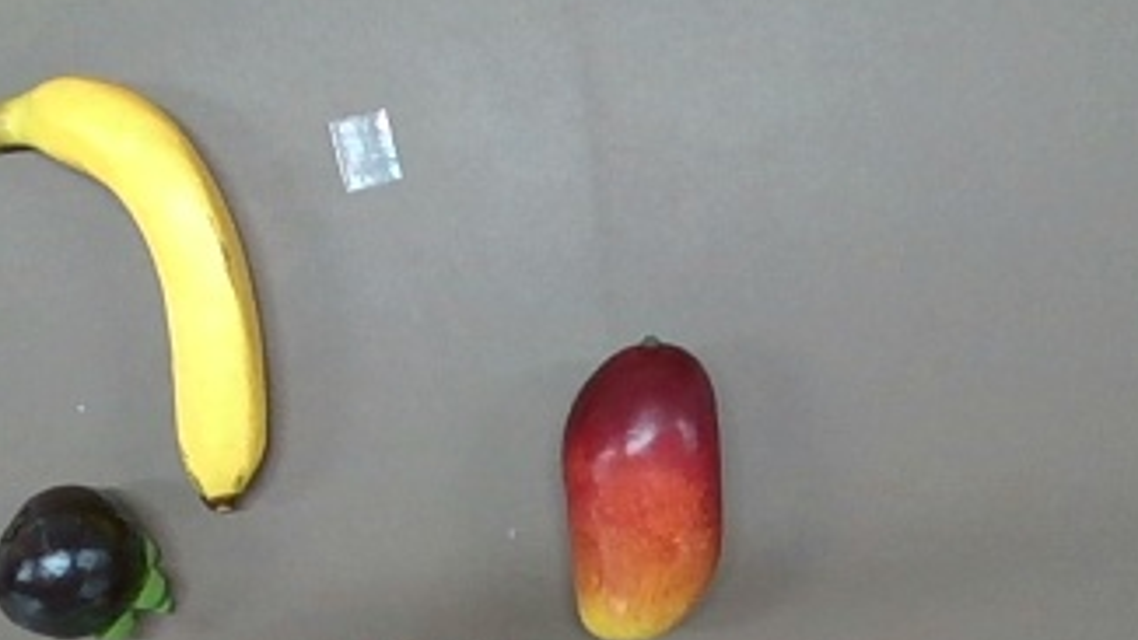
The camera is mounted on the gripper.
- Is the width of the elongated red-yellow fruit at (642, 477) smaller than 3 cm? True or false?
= false
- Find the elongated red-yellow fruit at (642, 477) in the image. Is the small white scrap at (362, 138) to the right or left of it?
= left
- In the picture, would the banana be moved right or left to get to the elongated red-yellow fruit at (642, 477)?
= right
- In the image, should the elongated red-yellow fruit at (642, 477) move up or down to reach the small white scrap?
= up
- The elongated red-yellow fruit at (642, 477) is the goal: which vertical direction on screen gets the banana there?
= down
